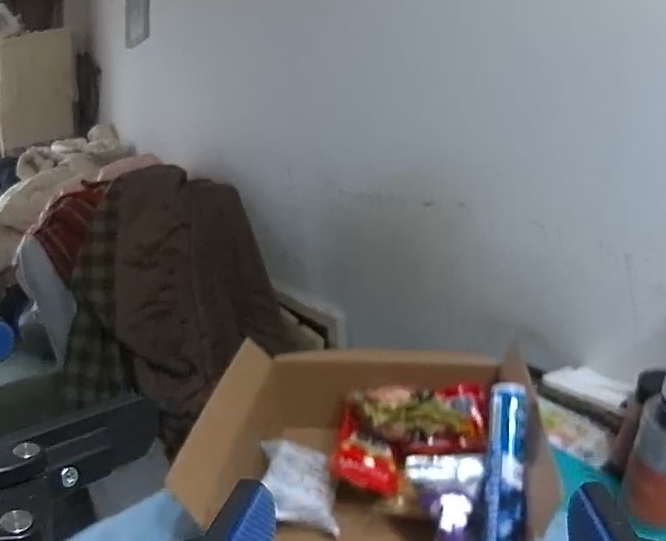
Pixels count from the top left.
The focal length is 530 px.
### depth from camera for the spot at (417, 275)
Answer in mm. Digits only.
879

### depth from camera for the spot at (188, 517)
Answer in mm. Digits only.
430

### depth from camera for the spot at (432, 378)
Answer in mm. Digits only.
519

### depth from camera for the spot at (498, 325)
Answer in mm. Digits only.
753

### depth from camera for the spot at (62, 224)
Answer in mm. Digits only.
865

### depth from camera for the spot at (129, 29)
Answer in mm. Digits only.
1956

